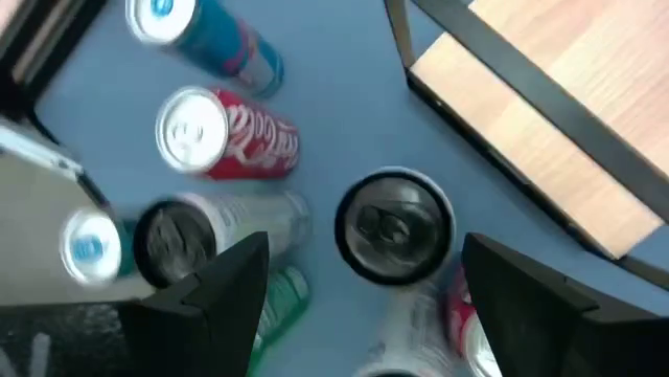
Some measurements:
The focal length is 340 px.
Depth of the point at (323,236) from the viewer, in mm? Close to 329 mm.
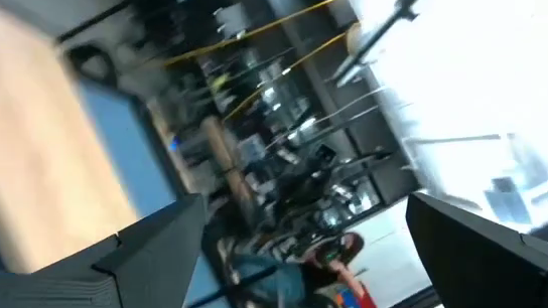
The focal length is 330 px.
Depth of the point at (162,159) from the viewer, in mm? Close to 782 mm.
